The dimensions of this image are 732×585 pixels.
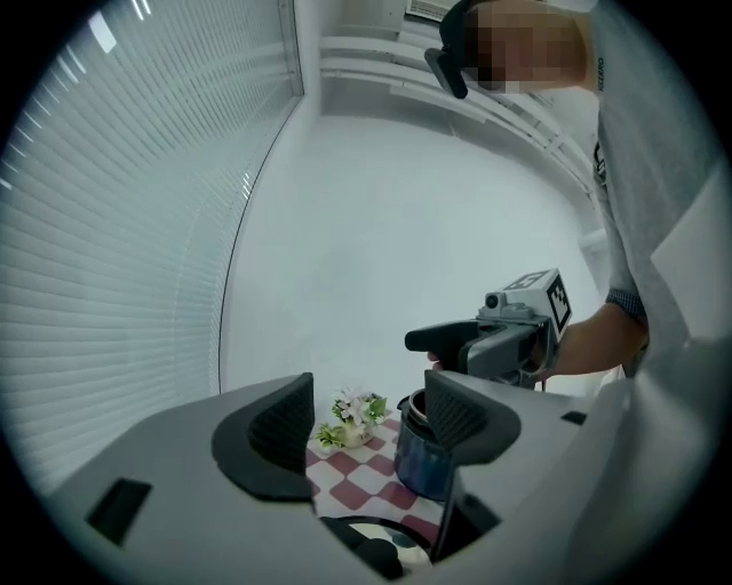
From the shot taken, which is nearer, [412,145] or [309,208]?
[309,208]

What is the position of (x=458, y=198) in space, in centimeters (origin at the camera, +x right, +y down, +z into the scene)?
(57.8, -57.5, 92.5)

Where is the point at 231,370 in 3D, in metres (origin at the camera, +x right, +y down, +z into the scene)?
(-0.445, 0.270, 0.457)

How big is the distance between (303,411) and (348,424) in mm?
489

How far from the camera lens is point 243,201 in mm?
485

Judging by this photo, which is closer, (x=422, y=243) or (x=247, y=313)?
(x=247, y=313)

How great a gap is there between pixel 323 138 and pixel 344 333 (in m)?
1.224

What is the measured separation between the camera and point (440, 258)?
84.5cm

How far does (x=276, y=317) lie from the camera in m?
0.725

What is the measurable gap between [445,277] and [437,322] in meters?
0.237

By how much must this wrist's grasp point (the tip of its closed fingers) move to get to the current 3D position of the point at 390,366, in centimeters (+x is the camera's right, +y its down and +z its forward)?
(10.6, 29.5, 63.1)

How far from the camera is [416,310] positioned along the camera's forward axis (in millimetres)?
791

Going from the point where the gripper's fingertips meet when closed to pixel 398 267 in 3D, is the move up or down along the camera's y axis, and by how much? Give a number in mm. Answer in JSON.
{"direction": "up", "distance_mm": 160}

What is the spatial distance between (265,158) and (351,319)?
78.2cm

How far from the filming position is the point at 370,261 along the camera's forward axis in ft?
2.644

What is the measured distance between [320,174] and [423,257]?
74.2 centimetres

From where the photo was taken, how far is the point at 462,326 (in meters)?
0.202

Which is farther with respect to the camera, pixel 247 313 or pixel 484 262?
pixel 484 262

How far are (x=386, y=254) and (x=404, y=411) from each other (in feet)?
2.158

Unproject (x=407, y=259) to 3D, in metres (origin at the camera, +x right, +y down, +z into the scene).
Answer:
(0.208, -0.148, 0.825)

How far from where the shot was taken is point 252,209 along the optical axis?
53.1 centimetres

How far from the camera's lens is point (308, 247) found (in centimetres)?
78.8

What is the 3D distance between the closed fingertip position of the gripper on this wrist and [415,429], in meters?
0.315

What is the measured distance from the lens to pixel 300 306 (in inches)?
29.29

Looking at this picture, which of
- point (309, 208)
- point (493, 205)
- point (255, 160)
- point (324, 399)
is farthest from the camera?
point (493, 205)

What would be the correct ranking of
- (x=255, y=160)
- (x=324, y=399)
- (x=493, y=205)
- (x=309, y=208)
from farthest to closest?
(x=493, y=205) > (x=309, y=208) > (x=324, y=399) > (x=255, y=160)

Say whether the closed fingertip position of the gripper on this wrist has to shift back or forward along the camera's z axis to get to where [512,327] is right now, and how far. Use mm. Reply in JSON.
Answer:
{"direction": "forward", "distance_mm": 22}
